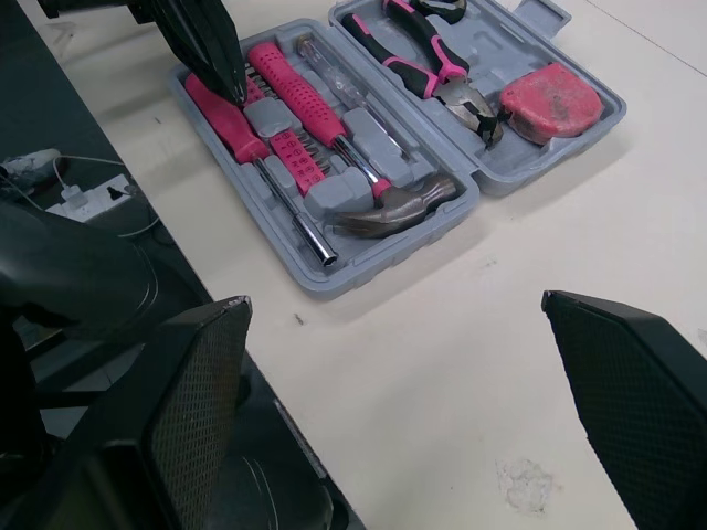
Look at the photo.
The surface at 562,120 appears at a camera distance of 27.8 centimeters.
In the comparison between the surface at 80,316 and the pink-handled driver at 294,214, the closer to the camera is the pink-handled driver at 294,214.
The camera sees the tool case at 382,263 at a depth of 24.1 centimeters.
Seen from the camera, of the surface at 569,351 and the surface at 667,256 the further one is the surface at 667,256.
